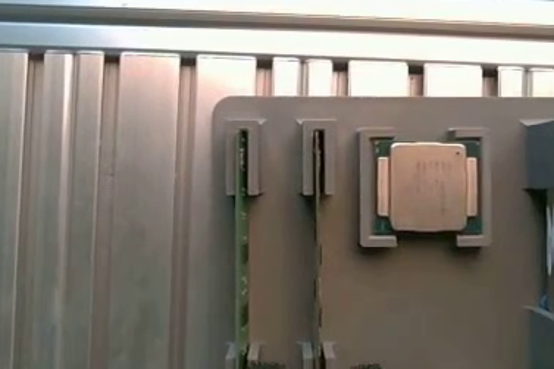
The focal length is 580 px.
Would the square silver processor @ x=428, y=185 be left of centre in a horizontally flipped copy of this image? Yes.
If you cut the picture in two and binned the half with the square silver processor, which half, left or right, did you bin? Right.
